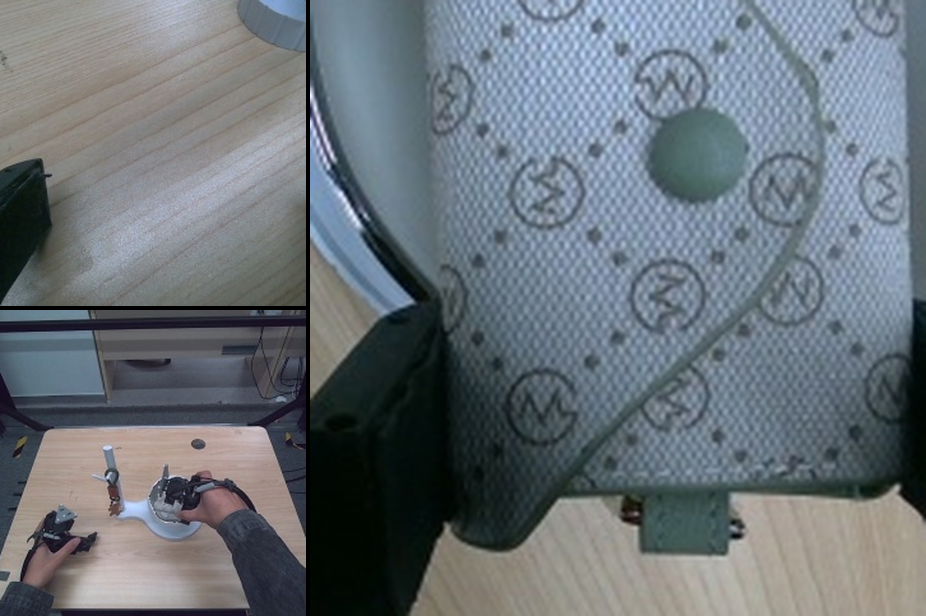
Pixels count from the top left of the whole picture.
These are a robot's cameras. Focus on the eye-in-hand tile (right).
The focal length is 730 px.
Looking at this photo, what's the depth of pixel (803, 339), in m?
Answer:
Somewhere near 0.08 metres.
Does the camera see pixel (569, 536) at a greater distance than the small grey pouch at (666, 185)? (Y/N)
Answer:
Y.
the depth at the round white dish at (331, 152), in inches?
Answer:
4 inches or so.
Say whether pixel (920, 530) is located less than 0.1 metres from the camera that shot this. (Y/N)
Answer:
N.
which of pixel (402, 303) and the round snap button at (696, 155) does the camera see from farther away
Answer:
Pixel (402, 303) is further away.
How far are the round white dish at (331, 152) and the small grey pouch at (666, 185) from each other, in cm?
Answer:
roughly 6 centimetres
